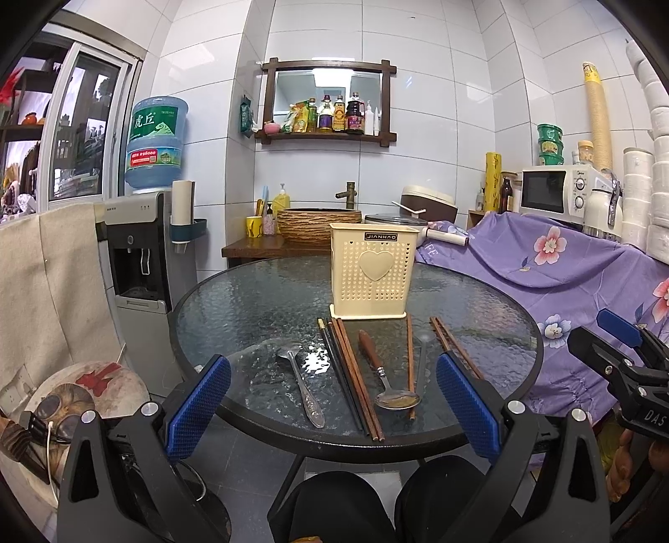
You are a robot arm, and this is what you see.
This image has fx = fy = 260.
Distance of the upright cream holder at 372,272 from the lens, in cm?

About 41.0 centimetres.

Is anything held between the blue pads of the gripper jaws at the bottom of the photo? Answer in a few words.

No, nothing is held

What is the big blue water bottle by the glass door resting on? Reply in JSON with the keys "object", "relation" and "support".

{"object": "big blue water bottle", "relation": "on", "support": "water dispenser"}

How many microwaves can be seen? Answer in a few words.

One microwave

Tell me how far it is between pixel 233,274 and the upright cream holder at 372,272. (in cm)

The distance is about 42.1 centimetres.

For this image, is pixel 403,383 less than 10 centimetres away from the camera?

no

